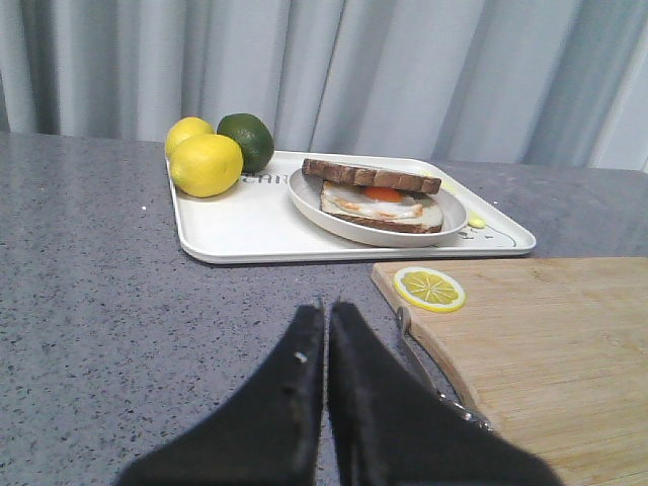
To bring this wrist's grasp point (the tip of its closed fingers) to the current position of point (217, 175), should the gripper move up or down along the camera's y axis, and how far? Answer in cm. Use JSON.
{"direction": "up", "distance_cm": 8.0}

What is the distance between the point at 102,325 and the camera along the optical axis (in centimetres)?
32.6

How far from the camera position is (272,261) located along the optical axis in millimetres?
430

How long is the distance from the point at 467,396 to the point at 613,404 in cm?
9.6

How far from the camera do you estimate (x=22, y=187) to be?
0.481 metres

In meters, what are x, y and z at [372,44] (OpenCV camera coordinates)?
(0.067, -0.253, 0.710)

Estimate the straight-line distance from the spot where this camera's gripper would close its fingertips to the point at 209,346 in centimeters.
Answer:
22.6

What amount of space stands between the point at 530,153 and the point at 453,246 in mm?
462

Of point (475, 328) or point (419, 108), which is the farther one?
point (419, 108)

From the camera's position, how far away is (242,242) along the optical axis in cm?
45.4

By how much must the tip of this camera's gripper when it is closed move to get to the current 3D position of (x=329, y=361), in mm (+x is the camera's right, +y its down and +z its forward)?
(1, -3, -9)

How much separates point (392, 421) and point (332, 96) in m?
0.679

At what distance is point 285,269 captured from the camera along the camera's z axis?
428 millimetres

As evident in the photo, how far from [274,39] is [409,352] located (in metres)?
0.457

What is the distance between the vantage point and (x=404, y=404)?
0.071m

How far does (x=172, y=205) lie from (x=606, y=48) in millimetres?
764

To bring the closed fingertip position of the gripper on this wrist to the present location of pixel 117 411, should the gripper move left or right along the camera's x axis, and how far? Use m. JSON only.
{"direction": "left", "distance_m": 0.110}

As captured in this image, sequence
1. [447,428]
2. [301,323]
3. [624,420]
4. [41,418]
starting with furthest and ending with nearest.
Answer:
[624,420] > [41,418] > [301,323] > [447,428]

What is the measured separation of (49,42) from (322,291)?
0.457 meters

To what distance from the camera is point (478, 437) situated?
62 mm

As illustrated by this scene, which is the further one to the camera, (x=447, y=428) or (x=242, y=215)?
(x=242, y=215)

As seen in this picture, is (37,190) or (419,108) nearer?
(37,190)

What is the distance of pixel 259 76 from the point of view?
25.92 inches

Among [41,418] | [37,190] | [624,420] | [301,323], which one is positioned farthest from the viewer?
[37,190]

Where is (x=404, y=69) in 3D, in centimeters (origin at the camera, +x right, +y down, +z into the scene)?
(11.9, -22.9, 74.9)

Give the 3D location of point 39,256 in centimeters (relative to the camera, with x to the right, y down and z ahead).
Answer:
(-21.7, 2.6, 38.5)

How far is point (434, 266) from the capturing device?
1.474ft
